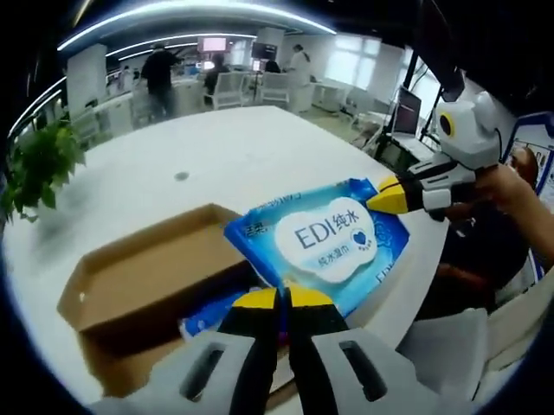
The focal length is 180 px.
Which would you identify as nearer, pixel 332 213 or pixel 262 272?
pixel 262 272

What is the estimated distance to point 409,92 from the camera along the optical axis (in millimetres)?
587

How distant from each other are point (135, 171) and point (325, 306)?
0.609m

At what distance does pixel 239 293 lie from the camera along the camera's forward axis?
20.7 cm

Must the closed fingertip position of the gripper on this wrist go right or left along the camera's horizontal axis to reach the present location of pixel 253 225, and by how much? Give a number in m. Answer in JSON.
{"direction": "left", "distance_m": 0.021}

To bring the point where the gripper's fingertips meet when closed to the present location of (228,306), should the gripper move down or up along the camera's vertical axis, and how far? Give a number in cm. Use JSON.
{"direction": "down", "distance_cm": 7.2}

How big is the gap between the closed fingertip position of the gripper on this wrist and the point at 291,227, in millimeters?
43

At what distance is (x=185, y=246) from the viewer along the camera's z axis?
264mm

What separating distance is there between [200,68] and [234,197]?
10.950 feet

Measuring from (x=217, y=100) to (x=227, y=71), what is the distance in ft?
1.623

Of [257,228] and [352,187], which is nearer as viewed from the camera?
[257,228]

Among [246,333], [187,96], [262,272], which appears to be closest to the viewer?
[246,333]

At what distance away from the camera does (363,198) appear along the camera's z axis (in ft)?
0.639

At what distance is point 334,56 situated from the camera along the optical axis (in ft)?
12.091

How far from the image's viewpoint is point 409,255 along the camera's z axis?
352 mm

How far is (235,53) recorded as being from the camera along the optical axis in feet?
9.062

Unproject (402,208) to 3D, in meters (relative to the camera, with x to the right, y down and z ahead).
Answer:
(0.124, 0.003, 0.164)

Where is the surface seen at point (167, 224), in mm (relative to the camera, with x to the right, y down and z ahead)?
(-202, 32, 272)

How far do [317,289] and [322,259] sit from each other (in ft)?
0.079

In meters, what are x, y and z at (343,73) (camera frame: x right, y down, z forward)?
(1.607, -3.600, 3.793)

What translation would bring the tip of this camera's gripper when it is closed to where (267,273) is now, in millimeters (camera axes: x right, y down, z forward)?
(-9, -3, -2)

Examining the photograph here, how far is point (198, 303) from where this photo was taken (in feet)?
0.616

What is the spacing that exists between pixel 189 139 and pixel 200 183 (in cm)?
29.7

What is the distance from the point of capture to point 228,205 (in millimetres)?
388

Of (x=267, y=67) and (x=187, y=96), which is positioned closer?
(x=187, y=96)

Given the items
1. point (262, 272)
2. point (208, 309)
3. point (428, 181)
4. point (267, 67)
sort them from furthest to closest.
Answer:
point (267, 67), point (208, 309), point (428, 181), point (262, 272)

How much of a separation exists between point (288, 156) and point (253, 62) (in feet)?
11.418
